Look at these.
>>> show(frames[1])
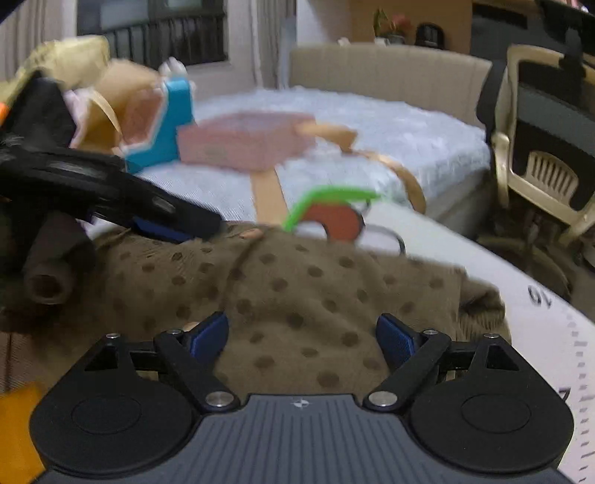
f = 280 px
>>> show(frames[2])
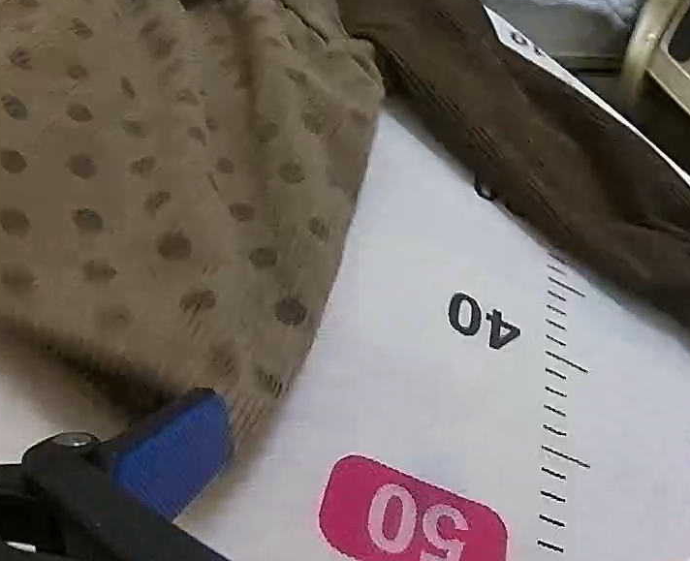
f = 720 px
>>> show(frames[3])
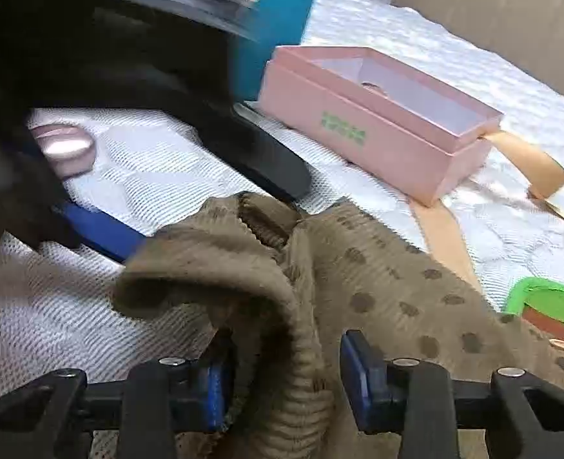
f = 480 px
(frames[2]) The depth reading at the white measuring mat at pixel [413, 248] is 28.8 cm.
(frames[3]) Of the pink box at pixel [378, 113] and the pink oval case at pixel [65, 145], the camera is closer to the pink oval case.
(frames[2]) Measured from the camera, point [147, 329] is 19.9 cm away.
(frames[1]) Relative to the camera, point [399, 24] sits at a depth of 107.9 cm.
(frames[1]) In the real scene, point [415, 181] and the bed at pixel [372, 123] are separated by 39.3 cm, point to point.
